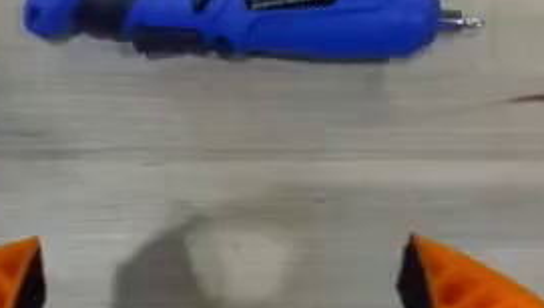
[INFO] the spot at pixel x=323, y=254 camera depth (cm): 38.9
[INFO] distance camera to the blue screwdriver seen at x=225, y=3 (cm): 35.8
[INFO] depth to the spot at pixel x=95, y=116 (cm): 38.8
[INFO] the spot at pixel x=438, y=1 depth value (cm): 41.1
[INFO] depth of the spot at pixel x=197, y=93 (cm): 39.4
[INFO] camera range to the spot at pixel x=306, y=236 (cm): 38.9
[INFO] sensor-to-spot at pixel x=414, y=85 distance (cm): 40.4
